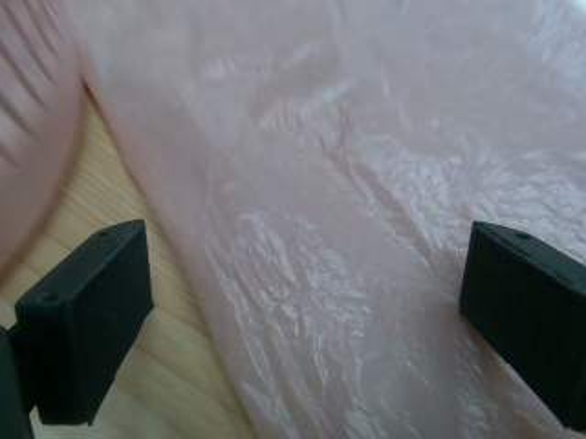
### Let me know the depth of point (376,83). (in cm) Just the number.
14.7

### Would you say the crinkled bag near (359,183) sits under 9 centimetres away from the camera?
No.

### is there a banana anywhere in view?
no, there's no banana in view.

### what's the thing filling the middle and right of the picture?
a crinkled, pinkish plastic bag

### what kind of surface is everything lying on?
it looks like a light wooden surface, maybe a tabletop.

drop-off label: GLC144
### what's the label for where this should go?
it should go to GLC144.

